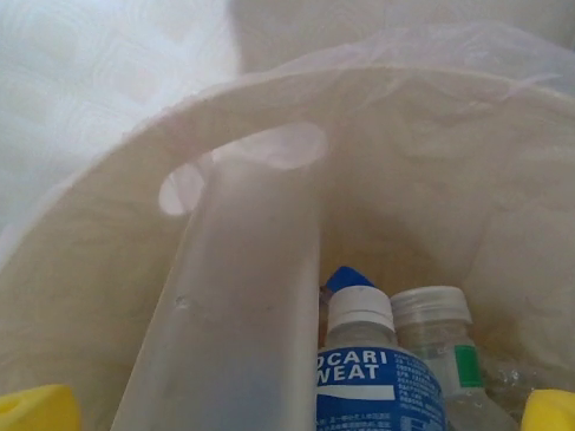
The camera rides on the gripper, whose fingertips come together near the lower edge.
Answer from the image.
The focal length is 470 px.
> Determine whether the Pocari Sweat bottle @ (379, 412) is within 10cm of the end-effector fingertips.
yes
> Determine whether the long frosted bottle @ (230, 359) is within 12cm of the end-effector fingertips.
yes
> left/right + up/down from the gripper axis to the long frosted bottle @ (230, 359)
left by 2.2cm and down by 2.4cm
